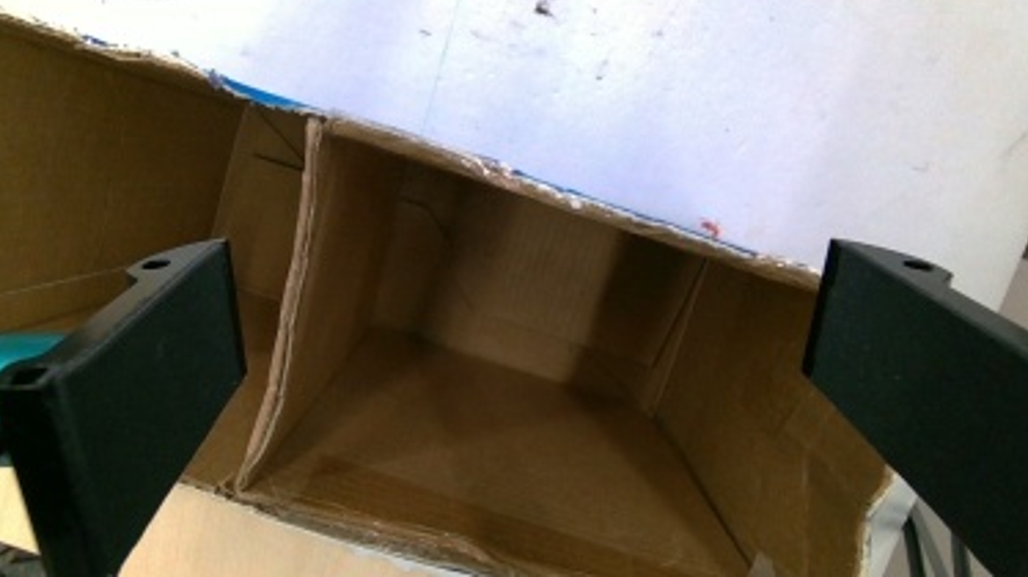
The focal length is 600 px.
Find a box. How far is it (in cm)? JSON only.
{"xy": [529, 405], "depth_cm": 26.2}
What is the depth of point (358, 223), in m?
0.207
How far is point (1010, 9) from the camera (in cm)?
27.3
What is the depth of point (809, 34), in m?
0.280
